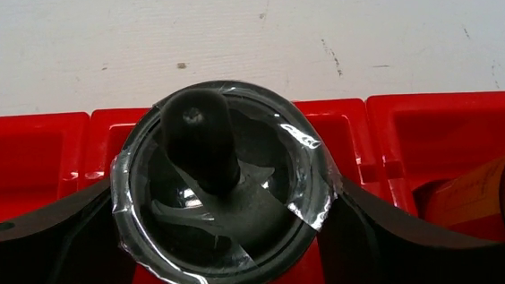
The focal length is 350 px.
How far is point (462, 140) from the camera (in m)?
0.169
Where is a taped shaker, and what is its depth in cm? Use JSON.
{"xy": [225, 176], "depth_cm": 8.9}
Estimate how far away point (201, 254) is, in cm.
9.6
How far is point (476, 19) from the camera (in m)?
0.269
